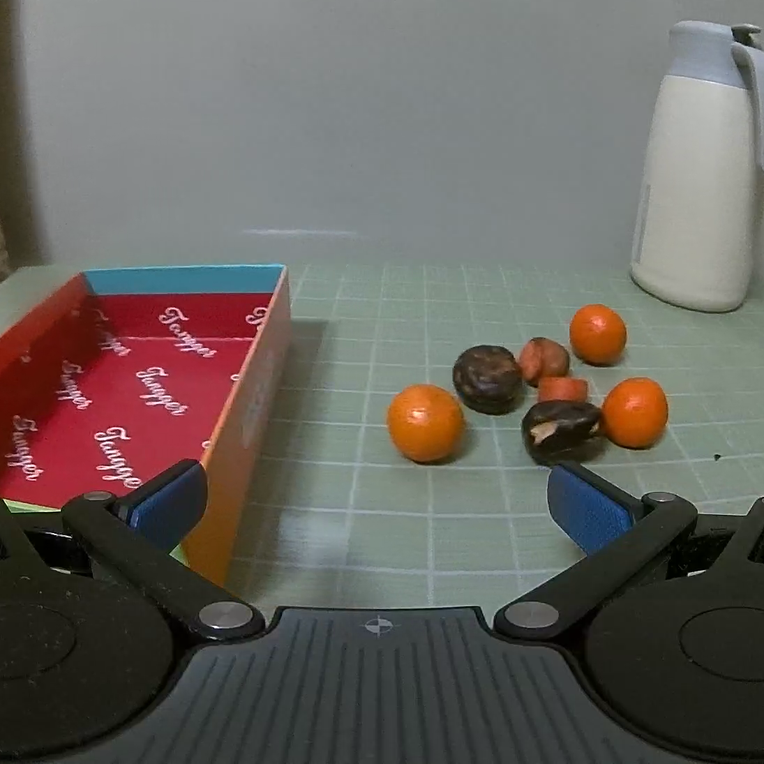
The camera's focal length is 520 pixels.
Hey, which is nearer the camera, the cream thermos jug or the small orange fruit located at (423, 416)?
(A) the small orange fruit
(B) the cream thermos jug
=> A
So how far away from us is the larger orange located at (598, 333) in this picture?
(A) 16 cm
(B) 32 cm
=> B
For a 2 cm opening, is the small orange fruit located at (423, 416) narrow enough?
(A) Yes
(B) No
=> B
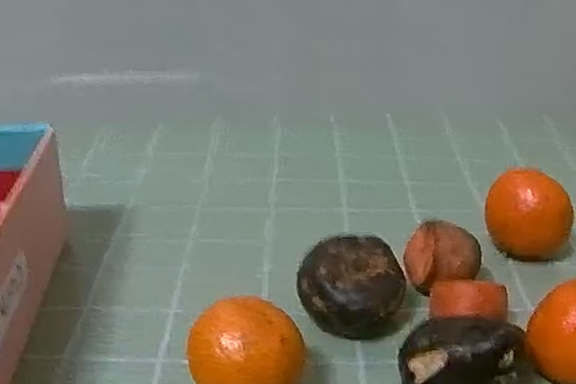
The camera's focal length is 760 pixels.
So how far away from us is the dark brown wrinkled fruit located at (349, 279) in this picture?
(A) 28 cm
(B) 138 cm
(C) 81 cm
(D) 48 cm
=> A
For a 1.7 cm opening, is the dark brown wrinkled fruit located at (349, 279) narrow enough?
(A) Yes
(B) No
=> B
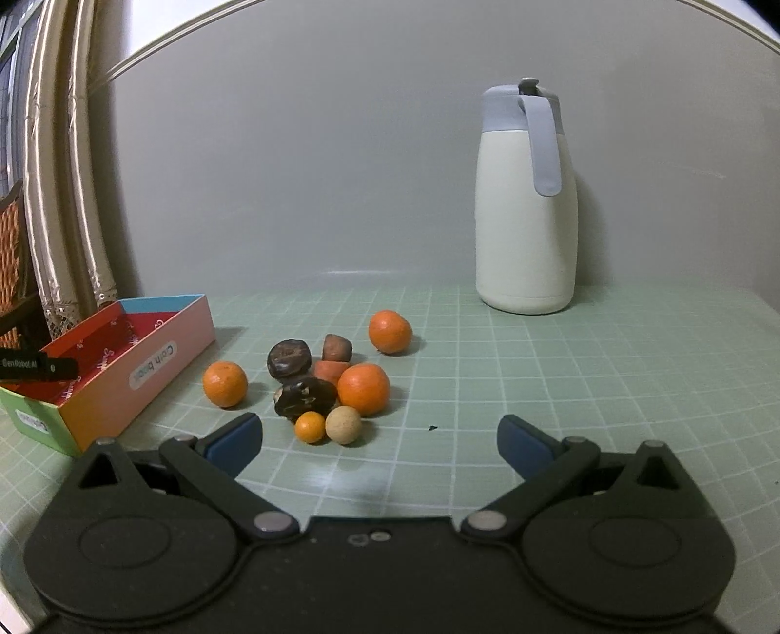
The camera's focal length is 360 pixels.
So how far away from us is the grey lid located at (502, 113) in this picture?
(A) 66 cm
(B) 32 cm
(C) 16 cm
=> B
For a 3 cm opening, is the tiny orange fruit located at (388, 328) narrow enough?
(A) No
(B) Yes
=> A
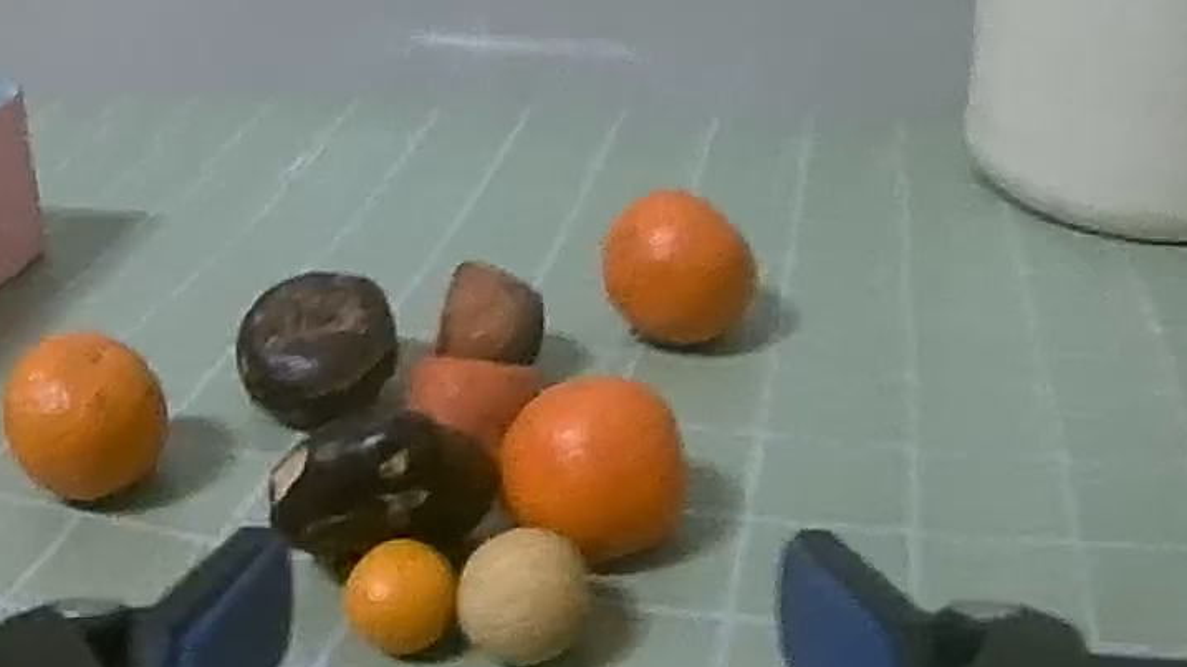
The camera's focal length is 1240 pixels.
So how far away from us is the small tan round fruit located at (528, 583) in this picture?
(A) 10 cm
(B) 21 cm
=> B
